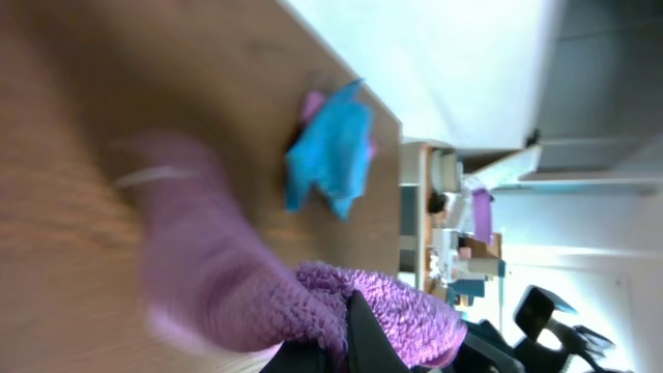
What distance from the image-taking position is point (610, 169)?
182.5 centimetres

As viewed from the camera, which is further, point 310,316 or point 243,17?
point 243,17

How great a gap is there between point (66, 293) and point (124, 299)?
45mm

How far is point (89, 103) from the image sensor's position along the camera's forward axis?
10.11 inches

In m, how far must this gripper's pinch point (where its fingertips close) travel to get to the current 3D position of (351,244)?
0.61

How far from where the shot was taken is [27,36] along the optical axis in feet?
0.73

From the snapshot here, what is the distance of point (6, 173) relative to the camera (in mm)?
213

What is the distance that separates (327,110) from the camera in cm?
53.7

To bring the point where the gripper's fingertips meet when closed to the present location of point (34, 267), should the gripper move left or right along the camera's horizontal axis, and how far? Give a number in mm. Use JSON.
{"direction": "left", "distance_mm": 202}

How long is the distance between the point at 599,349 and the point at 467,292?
4.717 ft

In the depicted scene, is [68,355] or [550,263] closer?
[68,355]

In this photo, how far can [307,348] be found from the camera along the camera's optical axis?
62 millimetres

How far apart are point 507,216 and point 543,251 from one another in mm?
410

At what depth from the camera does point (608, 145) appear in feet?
4.67

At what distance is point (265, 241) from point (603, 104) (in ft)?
3.67

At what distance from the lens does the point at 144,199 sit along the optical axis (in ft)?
0.97

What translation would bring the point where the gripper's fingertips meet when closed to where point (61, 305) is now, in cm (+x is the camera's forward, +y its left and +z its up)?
(14.4, 19.5, -5.1)

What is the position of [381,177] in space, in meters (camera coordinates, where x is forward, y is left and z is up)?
(0.883, -0.124, 0.025)

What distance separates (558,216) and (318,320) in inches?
128.17

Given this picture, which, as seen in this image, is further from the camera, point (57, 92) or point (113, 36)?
point (113, 36)

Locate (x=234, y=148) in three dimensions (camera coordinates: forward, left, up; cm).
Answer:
(39.9, 11.8, 4.6)

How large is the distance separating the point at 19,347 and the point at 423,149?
1266 mm

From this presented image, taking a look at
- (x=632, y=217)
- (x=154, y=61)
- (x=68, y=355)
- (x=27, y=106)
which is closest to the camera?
(x=27, y=106)

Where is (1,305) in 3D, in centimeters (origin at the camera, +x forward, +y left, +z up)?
(21.1, 21.0, -7.4)

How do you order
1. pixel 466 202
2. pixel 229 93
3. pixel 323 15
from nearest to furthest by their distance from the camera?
pixel 229 93 → pixel 323 15 → pixel 466 202

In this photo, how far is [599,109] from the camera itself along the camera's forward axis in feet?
3.46

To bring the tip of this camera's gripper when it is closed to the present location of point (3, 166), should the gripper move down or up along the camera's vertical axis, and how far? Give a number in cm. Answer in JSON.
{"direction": "up", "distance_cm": 4.7}
